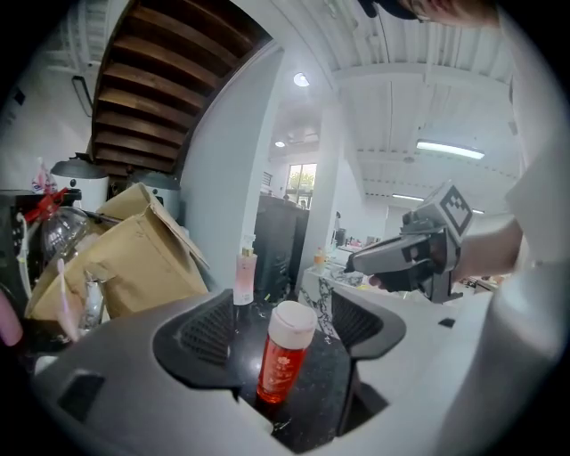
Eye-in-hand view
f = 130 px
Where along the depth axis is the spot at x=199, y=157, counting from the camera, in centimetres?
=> about 133.4 cm
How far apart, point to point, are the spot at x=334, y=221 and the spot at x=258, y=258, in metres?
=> about 0.911 m
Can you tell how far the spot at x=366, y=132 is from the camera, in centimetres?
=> about 190.8 cm
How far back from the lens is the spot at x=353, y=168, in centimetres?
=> about 308.1 cm
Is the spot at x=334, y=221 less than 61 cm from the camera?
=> no
